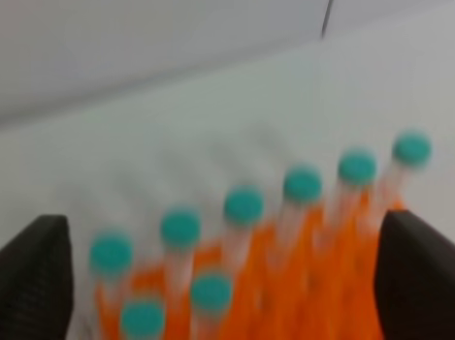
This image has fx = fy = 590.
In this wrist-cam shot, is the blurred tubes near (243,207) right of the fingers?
Yes
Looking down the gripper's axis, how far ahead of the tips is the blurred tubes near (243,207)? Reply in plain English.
The fingertips would draw level with the blurred tubes near (243,207) after a forward move of 16.9 centimeters.
